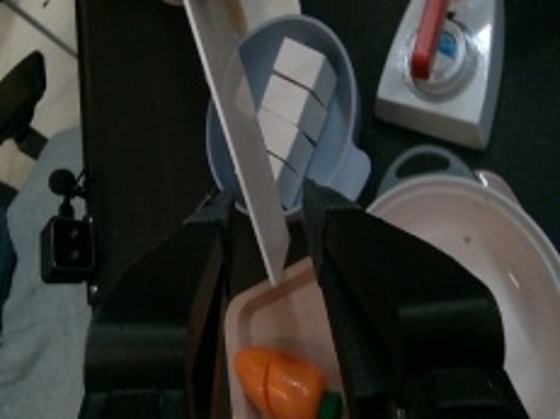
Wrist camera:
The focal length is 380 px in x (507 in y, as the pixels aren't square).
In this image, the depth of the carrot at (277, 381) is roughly 25 centimetres.
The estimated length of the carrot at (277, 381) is 8 centimetres.
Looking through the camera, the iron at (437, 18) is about 21 centimetres away.
